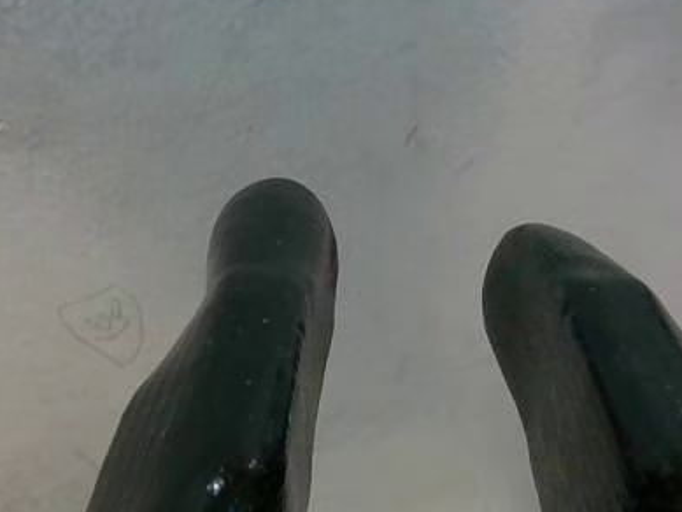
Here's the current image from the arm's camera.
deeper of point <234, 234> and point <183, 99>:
Point <183, 99>.
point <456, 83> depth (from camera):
11.2 inches.
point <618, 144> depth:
13.0 inches.
